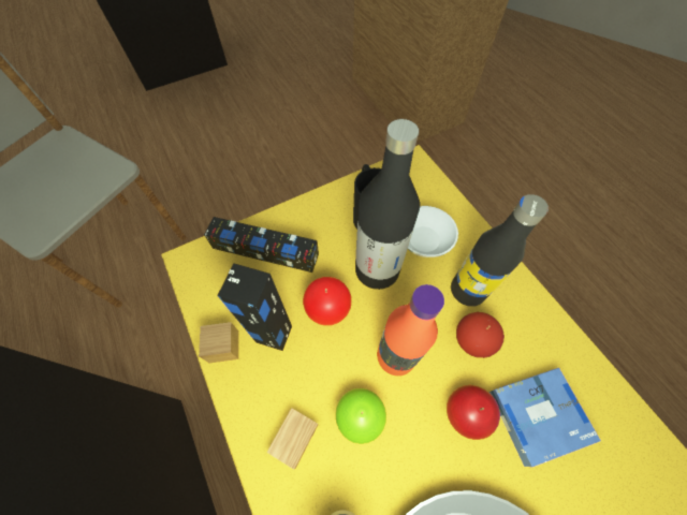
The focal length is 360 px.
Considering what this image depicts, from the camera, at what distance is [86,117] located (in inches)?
79.76

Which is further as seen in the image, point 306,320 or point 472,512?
point 306,320

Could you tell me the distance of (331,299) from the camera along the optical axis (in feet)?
1.68

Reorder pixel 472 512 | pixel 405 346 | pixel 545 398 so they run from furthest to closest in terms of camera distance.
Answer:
pixel 545 398 > pixel 472 512 > pixel 405 346

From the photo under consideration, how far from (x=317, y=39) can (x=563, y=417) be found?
256.0 centimetres

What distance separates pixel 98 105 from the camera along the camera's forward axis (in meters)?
2.07

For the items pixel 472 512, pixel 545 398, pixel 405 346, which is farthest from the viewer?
pixel 545 398

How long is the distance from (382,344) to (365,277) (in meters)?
0.13

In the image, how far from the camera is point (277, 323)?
47.5 centimetres

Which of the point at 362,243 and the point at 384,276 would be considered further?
the point at 384,276

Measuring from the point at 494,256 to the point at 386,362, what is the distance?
0.20 meters

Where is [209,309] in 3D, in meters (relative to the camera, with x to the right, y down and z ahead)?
(-0.215, 0.084, 0.577)

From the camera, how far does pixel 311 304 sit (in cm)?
51.8

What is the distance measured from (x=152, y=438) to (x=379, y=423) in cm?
83.7

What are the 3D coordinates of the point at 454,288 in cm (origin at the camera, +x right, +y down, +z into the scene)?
(17.7, 4.9, 57.4)

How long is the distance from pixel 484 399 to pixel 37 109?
163.3 centimetres

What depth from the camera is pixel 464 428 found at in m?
0.45

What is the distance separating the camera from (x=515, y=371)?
20.91 inches

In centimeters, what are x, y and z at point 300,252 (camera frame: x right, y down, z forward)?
(-6.9, -0.8, 57.2)

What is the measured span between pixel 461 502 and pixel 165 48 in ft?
7.94

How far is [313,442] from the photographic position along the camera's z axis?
1.599 ft

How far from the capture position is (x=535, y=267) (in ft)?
5.17
